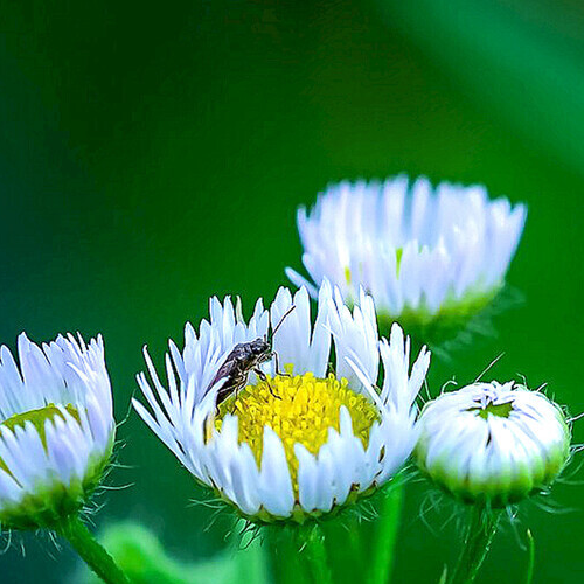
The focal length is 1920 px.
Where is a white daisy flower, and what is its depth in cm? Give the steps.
Location: (292, 408)
Endpoints: (139, 414), (415, 398)
Apparent size = √((415 − 139)² + (414 − 398)²) = 276 px
Physical size ≈ 1.5 cm
Depth = focal length × physical size ÷ apparent size = 1920 × 1.5 ÷ 276 = 10.4 cm
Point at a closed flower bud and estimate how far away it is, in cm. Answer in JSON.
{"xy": [493, 443], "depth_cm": 10.2}
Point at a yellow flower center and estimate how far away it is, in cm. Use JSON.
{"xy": [297, 414], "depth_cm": 10.5}
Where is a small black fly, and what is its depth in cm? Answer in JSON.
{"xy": [245, 363], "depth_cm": 10.5}
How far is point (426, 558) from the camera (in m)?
0.130
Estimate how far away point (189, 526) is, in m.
0.138
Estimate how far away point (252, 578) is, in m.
0.131
